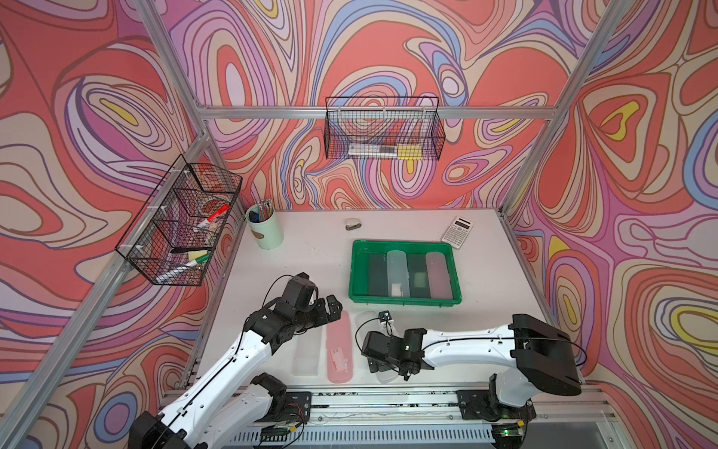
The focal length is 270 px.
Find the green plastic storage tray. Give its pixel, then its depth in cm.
(392, 272), 102.2 cm
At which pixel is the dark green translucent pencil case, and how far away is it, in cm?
(417, 262), 102.6 cm
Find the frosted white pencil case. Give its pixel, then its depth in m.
(398, 272), 1.015 m
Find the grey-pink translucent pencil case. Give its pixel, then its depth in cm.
(441, 287), 96.6 cm
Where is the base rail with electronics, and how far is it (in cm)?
(368, 418), 73.8 cm
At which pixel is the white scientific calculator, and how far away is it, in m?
(456, 236), 1.120 m
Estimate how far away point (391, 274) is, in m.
1.019
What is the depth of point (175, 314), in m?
0.831
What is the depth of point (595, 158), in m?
0.779
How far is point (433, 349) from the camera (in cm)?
53.9
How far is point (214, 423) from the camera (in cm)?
50.7
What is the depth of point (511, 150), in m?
1.050
